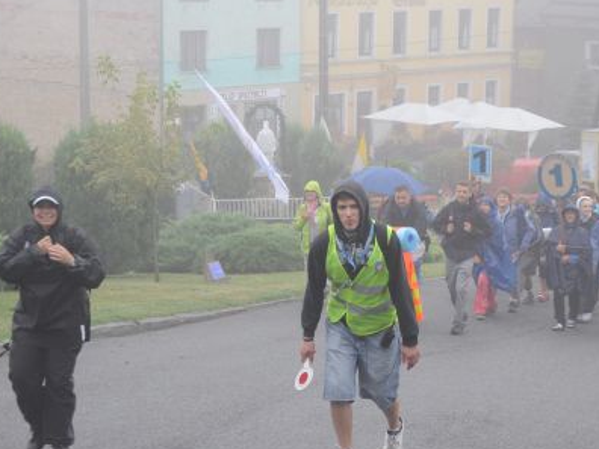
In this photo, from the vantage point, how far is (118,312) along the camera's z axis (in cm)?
1484

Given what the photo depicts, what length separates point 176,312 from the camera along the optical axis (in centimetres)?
1536

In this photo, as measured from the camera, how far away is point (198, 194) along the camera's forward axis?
30962mm

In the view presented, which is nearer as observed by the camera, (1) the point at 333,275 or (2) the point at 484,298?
(1) the point at 333,275

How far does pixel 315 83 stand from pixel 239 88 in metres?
4.40

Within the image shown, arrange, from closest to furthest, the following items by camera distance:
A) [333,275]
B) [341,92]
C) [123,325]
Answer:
[333,275] < [123,325] < [341,92]

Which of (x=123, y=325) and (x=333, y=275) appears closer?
(x=333, y=275)

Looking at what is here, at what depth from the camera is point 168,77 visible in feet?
170

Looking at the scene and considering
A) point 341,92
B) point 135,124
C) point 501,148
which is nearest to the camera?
point 135,124

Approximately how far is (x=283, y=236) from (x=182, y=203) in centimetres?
888

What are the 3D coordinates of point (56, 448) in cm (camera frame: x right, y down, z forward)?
(-145, 134, 807)

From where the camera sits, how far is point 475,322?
1587cm

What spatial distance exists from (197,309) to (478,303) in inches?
134

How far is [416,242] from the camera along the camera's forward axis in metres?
9.92

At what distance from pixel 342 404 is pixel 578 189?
11742 mm

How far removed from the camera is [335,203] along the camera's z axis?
24.8ft

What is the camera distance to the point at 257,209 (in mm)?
30759

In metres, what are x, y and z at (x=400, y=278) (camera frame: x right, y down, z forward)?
(0.57, 0.31, 7.63)

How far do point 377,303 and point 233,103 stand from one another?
45.5m

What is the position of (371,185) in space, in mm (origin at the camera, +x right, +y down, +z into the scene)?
(896, -491, 16686)

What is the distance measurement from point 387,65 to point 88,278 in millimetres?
52704

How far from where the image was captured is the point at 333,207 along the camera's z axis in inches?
298
